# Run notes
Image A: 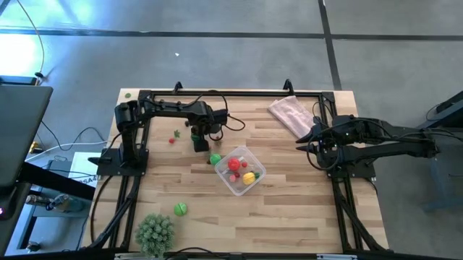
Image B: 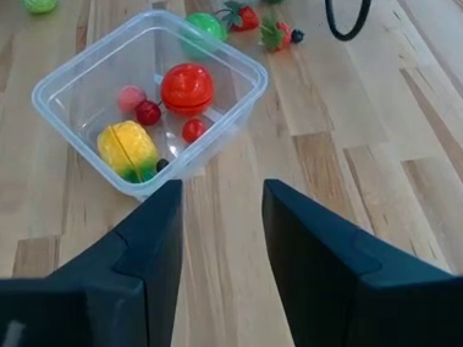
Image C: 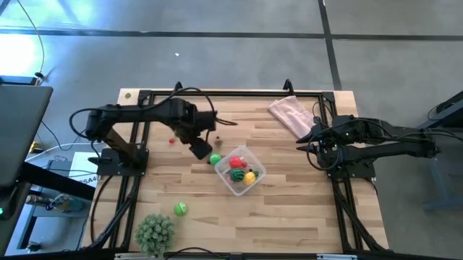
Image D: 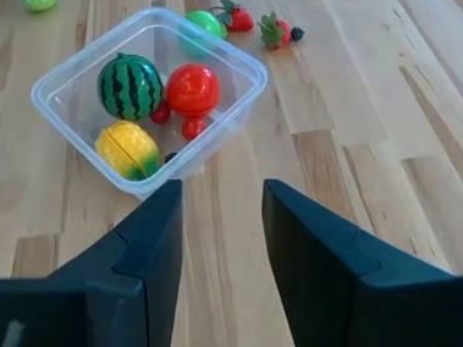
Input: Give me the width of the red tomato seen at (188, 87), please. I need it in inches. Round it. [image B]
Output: 2 in
